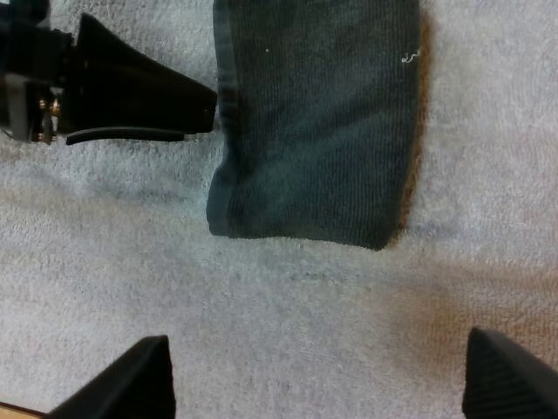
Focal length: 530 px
50 cm — is the point at (453, 220) closer than that to the camera?
Answer: yes
45 cm — is the point at (293, 44) closer than that to the camera?
Answer: yes
12 cm — is the point at (484, 263) closer than that to the camera?
Answer: no
